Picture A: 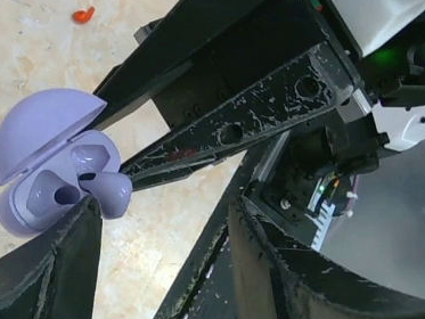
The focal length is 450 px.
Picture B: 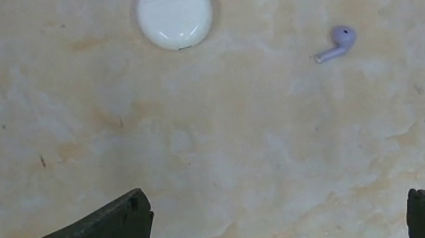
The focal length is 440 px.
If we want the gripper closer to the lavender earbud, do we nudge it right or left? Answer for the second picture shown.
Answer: right
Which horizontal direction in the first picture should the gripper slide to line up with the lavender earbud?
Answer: left
